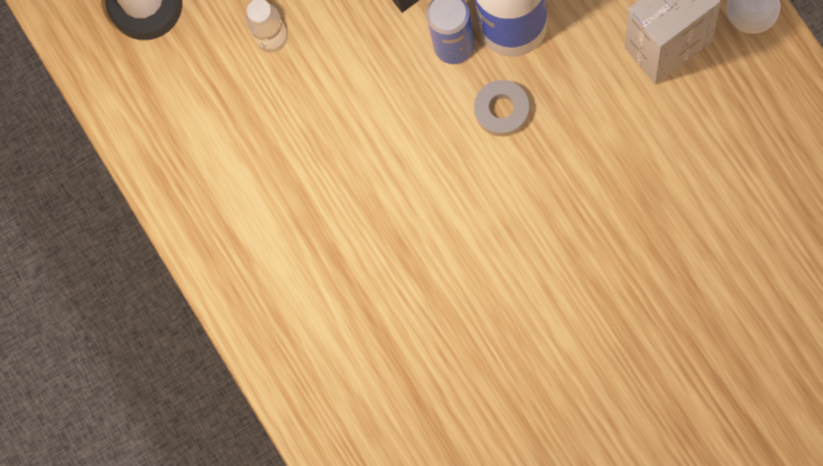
### Check: the can seen at (450,30) nearer than 1 metre to camera?
no

### Check: the bottle seen at (266,26) nearer than 3 metres to camera?
yes

### Check: the box seen at (669,33) nearer than 4 metres to camera?
yes

### Check: the spot at pixel (628,222) nearer than 4.8 metres to camera?
yes

### Check: the spot at pixel (772,465) nearer than 1.2 metres to camera?
no

### Check: the spot at pixel (652,64) nearer than 4 metres to camera?
yes

### What's the distance to the spot at pixel (371,159) from the camera position?
About 2.49 metres.

### Camera-to-spot at pixel (479,30) range?
Estimated at 2.50 metres.

